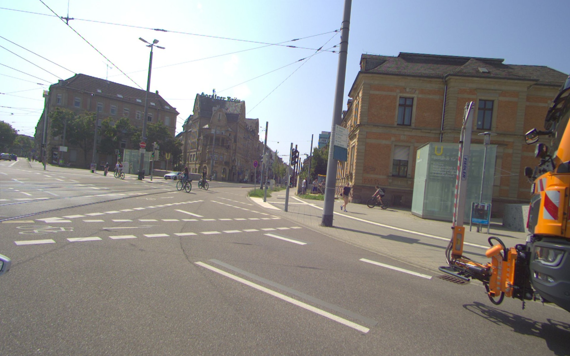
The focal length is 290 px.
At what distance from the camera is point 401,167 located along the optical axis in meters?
30.4

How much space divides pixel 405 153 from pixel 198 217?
2053 cm

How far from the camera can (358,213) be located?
1661 centimetres

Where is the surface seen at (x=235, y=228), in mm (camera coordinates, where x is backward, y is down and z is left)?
(-8644, 1217, 1501)

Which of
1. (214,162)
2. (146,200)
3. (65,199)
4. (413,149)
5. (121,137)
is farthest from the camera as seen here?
(214,162)

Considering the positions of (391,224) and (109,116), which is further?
(109,116)

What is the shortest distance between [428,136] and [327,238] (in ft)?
65.8

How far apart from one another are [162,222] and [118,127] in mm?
61721

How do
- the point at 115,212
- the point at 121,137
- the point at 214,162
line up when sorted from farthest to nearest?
1. the point at 214,162
2. the point at 121,137
3. the point at 115,212

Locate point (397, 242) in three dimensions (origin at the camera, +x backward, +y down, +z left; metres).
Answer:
(-9.16, 1.70, -3.49)

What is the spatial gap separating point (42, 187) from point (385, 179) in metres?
23.1

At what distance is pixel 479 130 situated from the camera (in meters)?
4.35

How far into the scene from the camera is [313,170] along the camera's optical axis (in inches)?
2803

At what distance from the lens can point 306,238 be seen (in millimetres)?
8601

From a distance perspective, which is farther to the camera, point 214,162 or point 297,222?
point 214,162

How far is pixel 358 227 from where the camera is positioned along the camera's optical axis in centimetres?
1142

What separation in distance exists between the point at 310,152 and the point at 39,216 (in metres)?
64.7

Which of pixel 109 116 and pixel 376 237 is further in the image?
pixel 109 116

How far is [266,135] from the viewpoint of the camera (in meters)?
31.9

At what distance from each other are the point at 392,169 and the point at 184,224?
68.6ft

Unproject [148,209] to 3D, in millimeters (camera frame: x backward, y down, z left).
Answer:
(-10092, 797, 4753)

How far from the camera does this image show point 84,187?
15.7m

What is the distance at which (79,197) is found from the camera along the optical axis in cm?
1158
